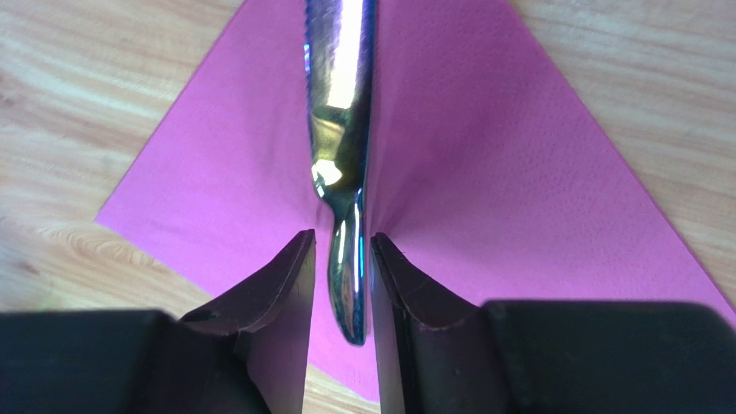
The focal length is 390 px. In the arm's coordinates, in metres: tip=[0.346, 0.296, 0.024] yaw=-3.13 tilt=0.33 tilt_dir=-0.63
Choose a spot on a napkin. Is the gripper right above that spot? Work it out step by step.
Napkin: at (510, 203)
Where the gripper would land: (340, 237)
Gap right in the image: about 0.056 m
Gap up in the image: about 0.025 m
Image right, in the arm's axes = (cos(yaw), sin(yaw)) = (cos(-3.13), sin(-3.13)) = (-1.000, -0.012)
Image up, in the arm's axes = (-sin(yaw), cos(yaw)) = (0.012, -1.000)
Move = gap right * image right + gap up * image up = 0.056 * (-1.000, -0.012) + 0.025 * (0.012, -1.000) = (-0.056, -0.026) m
New position = tip + move = (0.346, 0.296) + (-0.056, -0.026) = (0.290, 0.270) m
Length of the move = sqrt((-0.056)^2 + (-0.026)^2) = 0.062 m
Lined up (within 0.02 m)? 0.062 >= 0.02, so no
